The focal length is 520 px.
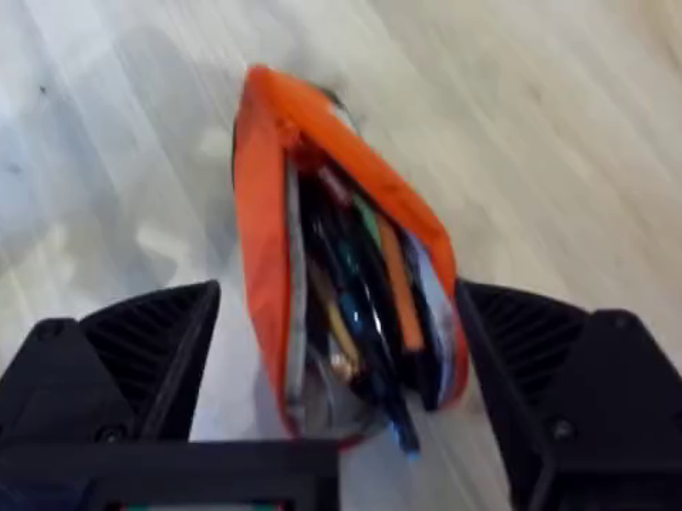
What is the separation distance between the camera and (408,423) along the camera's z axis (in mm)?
287

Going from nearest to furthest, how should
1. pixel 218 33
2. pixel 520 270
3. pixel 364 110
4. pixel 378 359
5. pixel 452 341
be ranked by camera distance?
pixel 452 341
pixel 378 359
pixel 520 270
pixel 364 110
pixel 218 33

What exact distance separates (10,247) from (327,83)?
0.260m

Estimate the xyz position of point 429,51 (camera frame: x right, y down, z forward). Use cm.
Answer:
(6.1, -14.1, 35.8)

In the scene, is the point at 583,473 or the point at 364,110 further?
the point at 364,110

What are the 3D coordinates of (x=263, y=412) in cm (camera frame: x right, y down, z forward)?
(-4.9, 9.9, 32.8)

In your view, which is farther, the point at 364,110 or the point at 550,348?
the point at 364,110

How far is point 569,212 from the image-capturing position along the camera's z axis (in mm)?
324

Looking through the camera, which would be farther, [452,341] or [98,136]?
[98,136]

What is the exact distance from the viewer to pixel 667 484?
0.104 m

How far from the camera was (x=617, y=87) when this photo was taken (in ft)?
1.100

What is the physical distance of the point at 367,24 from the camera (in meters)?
0.369

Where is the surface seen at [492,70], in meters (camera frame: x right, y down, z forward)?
(0.101, -0.125, 0.349)

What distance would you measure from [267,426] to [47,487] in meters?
0.239

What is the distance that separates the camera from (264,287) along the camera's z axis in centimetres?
27.1

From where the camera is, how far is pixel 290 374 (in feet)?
0.803

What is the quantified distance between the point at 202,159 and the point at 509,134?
0.210m

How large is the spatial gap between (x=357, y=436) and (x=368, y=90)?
227 millimetres

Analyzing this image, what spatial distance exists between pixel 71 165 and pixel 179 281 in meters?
0.127

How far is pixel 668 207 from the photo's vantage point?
0.317 meters

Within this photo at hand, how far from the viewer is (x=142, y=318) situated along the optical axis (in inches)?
6.09

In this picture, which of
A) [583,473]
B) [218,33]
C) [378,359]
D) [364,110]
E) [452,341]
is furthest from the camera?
[218,33]

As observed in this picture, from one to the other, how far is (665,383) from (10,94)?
461 mm
